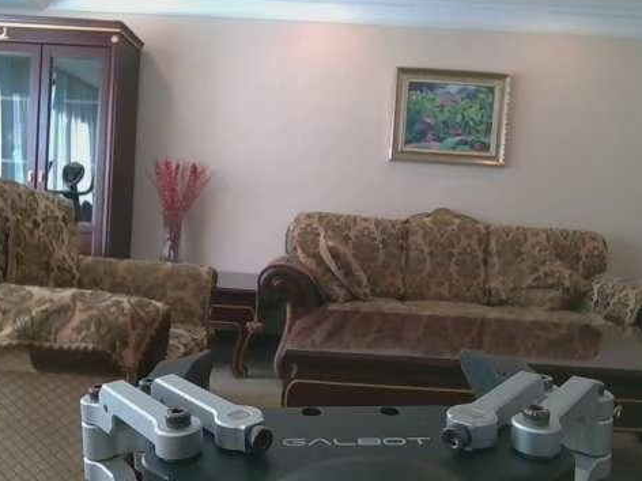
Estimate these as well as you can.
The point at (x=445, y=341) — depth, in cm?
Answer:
192 cm
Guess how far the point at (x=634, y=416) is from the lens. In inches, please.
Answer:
67 in
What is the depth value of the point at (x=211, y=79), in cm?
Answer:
374 cm
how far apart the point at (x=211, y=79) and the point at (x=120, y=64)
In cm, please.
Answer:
62 cm
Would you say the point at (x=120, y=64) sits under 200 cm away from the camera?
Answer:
no
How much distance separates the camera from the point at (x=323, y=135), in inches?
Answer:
148 in
